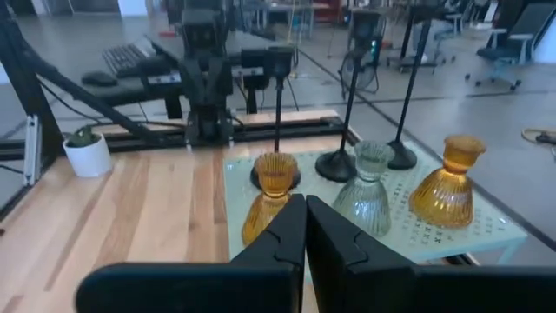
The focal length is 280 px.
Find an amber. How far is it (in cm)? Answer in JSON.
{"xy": [440, 199], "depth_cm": 31.3}
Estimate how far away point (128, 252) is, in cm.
44.1
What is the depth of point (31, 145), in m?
0.599
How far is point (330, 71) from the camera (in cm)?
452.1
